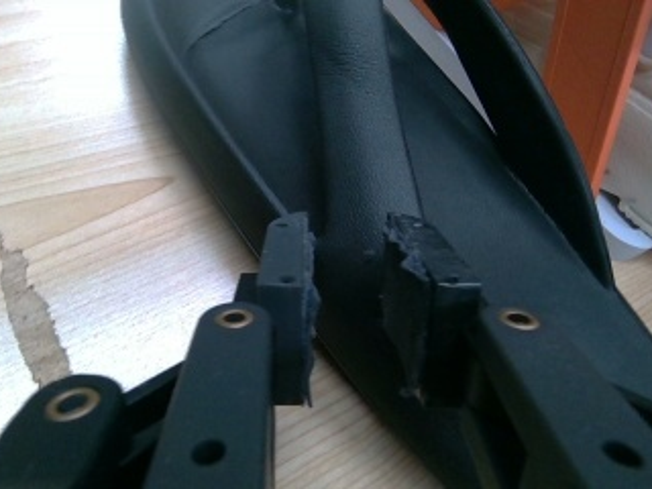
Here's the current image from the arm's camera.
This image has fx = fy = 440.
closer one (pixel 204,166, pixel 437,461): Pixel 437,461.
viewer distance to pixel 127,100: 15.6 cm.
deeper of pixel 443,125 and pixel 23,60: Pixel 443,125.
depth at pixel 251,72: 16.3 cm.
pixel 194,56 z-depth: 15.9 cm.
pixel 127,100 to pixel 437,461 straight line: 15.1 cm.
direct distance pixel 194,56–pixel 443,125: 10.1 cm.
